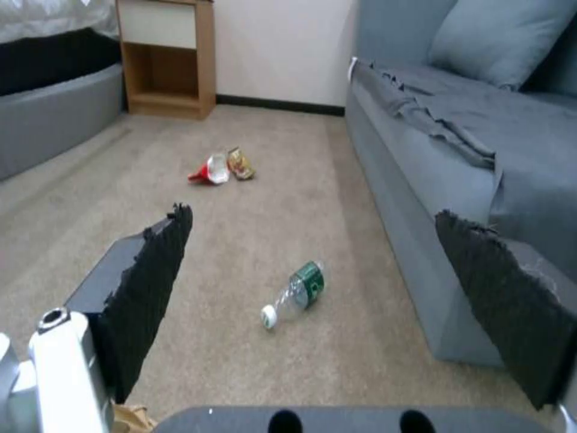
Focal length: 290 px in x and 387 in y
Distance between the surface at 356,171 and the surface at 48,168 please
Answer:
117 cm
The surface at 153,59 is how far from the surface at 424,169?
Answer:
172 cm
Please report the distance between the lens and the surface at 332,338.
Answer:
62 cm
From this vantage point, how far off is the surface at 248,257?
Answer:
79 cm
From this vantage point, how far off is the surface at 48,168?
Answer:
104 cm
Taking depth into account, what's the distance between the surface at 248,257 and the surface at 332,338?
Answer:
28 cm
Which is at less depth: the surface at 424,169 or the surface at 351,80?
Answer:
the surface at 424,169
